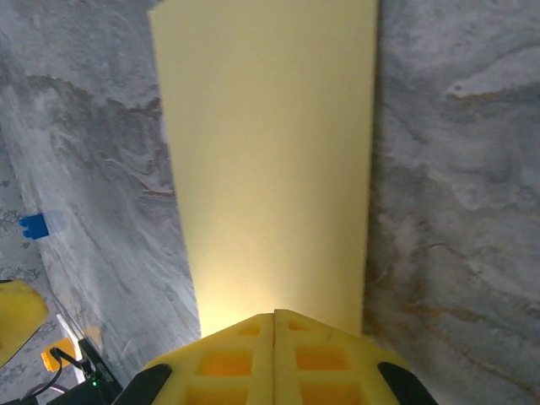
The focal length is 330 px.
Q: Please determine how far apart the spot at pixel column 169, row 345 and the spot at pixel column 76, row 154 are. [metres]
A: 0.159 m.
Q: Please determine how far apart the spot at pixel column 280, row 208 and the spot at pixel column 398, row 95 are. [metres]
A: 0.049 m.
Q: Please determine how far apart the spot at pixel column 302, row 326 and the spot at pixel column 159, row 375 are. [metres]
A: 0.035 m.
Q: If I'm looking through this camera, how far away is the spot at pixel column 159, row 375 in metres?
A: 0.061 m.
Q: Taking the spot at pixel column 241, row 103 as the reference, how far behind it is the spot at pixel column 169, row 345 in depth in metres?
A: 0.114 m.
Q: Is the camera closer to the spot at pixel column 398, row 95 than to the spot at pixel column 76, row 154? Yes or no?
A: Yes.
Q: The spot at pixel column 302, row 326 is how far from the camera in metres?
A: 0.081 m.
